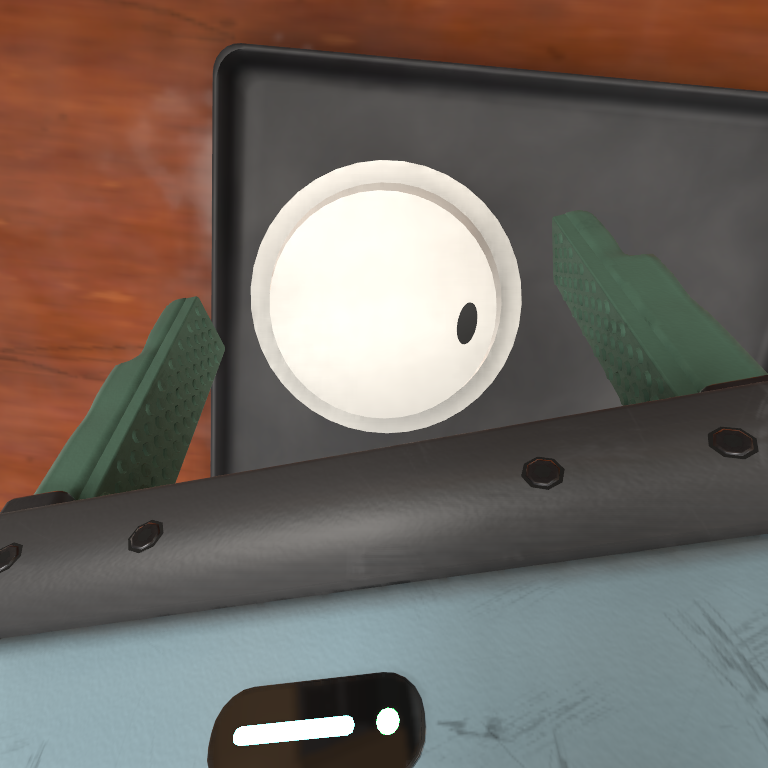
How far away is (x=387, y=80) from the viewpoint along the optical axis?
0.224 m

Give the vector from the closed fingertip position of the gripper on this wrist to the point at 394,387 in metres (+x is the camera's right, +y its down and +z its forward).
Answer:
(0.006, 0.029, 0.005)

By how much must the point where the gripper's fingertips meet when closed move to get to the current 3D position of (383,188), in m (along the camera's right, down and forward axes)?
(0.003, -0.026, -0.008)

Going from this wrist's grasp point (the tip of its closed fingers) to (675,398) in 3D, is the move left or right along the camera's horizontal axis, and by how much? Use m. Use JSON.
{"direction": "right", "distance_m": 0.039}

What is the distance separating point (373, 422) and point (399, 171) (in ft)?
0.255

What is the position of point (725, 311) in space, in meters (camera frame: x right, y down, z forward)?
(0.162, -0.034, 0.243)

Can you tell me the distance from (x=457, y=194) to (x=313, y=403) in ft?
0.258

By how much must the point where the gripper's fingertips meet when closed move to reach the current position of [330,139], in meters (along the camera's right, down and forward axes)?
(-0.022, -0.083, 0.084)

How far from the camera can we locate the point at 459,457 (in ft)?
0.211

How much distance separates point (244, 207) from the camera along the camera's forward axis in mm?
244

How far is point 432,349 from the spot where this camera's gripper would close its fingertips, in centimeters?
2.5

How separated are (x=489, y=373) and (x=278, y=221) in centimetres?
8.0

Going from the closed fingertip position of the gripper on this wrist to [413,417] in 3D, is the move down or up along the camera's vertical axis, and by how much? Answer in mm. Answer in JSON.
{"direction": "down", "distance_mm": 39}

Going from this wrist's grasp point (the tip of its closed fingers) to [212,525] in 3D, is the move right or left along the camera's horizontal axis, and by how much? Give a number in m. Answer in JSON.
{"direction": "left", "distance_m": 0.019}

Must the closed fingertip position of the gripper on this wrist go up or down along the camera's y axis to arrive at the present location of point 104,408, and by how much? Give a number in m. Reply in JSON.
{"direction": "down", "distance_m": 0.034}

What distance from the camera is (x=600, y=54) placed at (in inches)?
8.70

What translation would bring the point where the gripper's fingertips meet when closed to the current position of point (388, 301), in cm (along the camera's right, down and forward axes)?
(0.4, 0.4, -0.2)

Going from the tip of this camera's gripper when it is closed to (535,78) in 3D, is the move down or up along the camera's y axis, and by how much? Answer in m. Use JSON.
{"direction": "up", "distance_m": 0.095}

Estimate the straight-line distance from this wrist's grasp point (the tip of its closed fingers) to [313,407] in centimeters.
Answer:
4.6

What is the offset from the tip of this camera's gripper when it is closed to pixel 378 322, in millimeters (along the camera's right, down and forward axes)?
(1, 10, 0)
